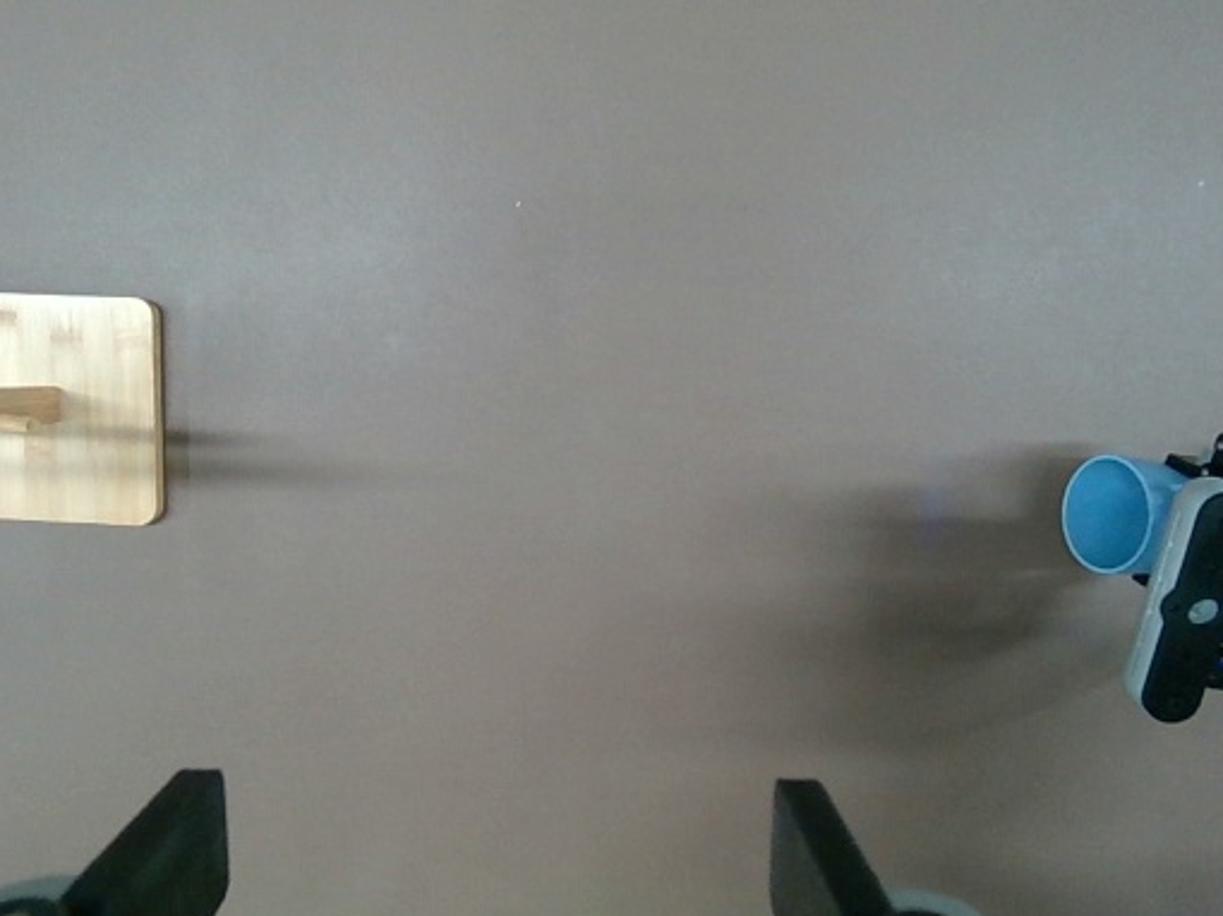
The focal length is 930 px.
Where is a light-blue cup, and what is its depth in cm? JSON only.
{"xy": [1118, 499], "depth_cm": 48.6}
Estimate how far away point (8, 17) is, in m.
0.626
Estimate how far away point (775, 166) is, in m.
0.621
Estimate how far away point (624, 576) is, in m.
0.662
